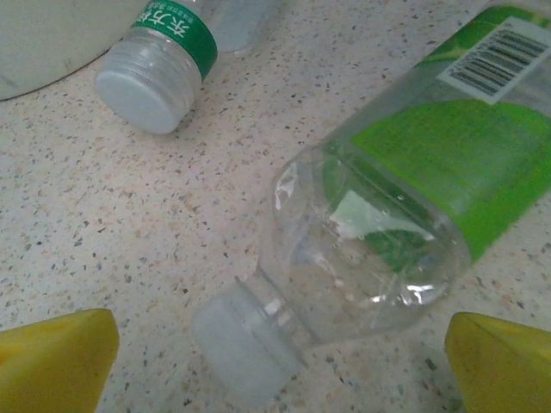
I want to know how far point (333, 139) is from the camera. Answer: 3.7 inches
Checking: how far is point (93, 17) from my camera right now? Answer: 7.9 inches
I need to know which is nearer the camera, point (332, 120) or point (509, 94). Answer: Point (509, 94)
